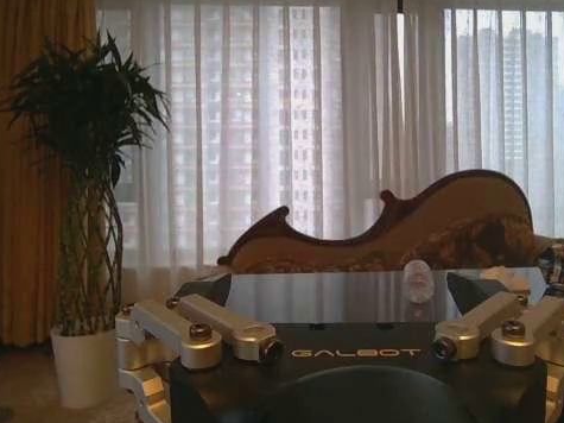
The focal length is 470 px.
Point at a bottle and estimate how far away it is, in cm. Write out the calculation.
Position in the image: (418, 276)
Opposite edges: (403, 281), (433, 281)
Span in pixels = 433 - 403 = 30 px
Real span ≈ 6.3 cm
Distance = focal length * real span / span in pixels = 470 * 6.3 / 30 = 98.7 cm
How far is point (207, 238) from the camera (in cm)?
301.6
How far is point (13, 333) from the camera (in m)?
2.762
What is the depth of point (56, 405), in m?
2.186
